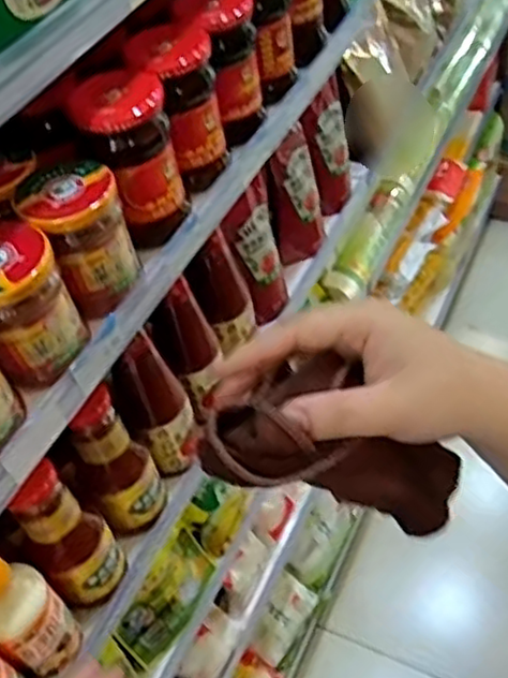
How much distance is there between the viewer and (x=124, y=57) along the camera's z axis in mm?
527

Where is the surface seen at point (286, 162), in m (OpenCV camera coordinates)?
(0.035, -0.184, 0.763)

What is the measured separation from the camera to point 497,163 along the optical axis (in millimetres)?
1828

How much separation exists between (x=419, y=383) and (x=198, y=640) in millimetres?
696

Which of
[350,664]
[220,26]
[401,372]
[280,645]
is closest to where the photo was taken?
[401,372]

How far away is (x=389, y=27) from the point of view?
0.975 m

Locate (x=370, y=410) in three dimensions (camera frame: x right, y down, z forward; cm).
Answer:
(5.0, 3.1, 31.1)

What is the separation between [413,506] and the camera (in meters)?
0.336

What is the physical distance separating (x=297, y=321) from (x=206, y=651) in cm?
71.9

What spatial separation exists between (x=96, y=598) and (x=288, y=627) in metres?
0.642

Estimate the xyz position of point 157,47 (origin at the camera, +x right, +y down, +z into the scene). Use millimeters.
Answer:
(-71, -213, 539)

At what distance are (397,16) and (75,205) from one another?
736 millimetres

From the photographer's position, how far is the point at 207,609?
91.6cm

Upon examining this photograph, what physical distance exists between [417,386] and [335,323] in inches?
1.83

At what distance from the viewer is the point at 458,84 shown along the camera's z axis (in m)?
1.383

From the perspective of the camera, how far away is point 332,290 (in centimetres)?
101.4

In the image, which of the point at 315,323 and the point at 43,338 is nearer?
the point at 315,323

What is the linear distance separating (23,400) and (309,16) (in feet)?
1.465

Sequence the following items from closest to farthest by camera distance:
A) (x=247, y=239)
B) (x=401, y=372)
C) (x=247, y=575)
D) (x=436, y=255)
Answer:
1. (x=401, y=372)
2. (x=247, y=239)
3. (x=247, y=575)
4. (x=436, y=255)

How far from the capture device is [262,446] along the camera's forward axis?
0.977 feet

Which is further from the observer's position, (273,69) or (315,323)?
(273,69)

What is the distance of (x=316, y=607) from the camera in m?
1.211
